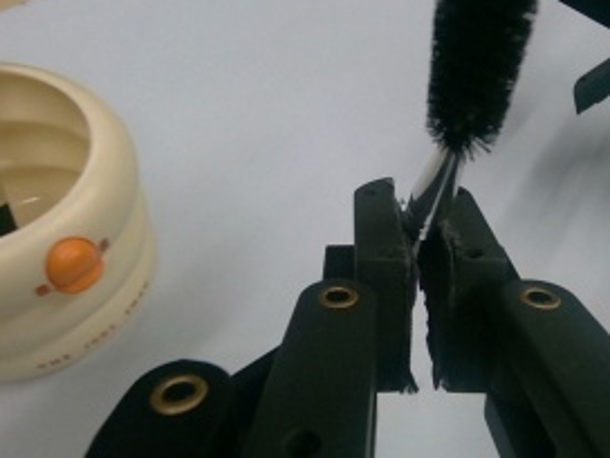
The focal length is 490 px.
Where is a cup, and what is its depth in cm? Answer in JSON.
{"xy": [10, 304], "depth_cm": 15.3}
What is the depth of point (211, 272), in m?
0.261
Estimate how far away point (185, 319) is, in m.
0.244
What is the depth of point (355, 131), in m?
0.344
